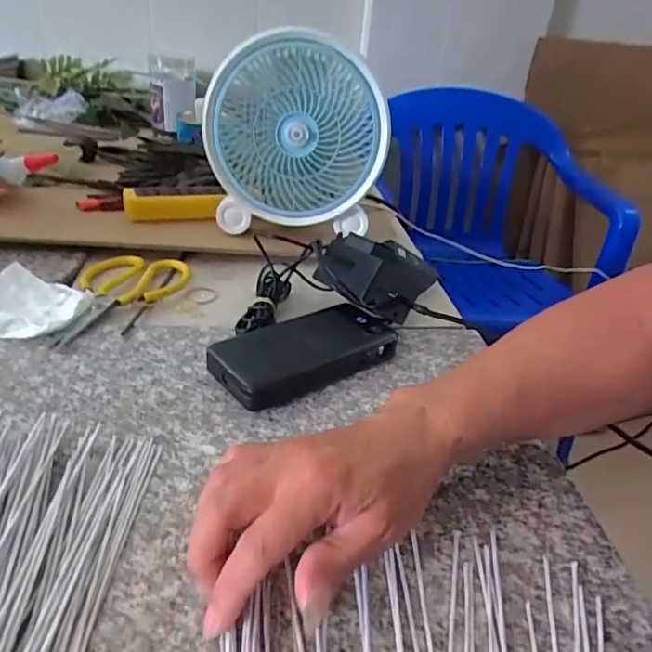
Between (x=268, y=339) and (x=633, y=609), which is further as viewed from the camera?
(x=268, y=339)

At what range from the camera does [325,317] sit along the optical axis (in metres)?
0.483

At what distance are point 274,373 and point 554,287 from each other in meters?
1.059

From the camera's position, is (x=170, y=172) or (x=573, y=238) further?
(x=573, y=238)

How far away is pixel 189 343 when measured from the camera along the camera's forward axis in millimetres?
475

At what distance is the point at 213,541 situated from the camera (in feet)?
0.862

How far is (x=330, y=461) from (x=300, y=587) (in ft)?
0.193

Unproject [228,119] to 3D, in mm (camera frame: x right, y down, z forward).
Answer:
(-122, -260, 673)

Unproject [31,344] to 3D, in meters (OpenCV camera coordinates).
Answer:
(-0.250, 0.015, 0.454)

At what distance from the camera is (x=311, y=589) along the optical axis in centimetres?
24.4

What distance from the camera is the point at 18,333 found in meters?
0.461

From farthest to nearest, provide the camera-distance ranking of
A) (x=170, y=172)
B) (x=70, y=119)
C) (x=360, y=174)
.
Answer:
(x=70, y=119) → (x=170, y=172) → (x=360, y=174)

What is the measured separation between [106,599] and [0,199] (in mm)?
594

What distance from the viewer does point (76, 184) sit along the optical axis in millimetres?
800

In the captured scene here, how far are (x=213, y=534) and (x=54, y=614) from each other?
8.5 centimetres

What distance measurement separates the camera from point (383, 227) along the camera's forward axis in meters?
0.821

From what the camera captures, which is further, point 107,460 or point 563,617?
point 107,460

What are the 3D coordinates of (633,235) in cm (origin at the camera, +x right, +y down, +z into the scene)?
(66.0, -19.4, 114.7)

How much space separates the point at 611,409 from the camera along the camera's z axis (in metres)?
0.356

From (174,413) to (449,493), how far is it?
20.3 centimetres

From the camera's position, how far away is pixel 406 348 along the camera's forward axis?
0.496 metres

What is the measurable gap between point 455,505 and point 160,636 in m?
0.186

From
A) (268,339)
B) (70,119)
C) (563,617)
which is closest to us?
(563,617)
